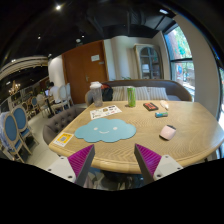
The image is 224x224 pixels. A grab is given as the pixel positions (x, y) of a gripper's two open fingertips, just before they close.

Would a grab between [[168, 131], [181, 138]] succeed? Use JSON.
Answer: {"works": false, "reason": "finger_hits_object"}

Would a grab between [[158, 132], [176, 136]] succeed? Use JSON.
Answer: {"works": true}

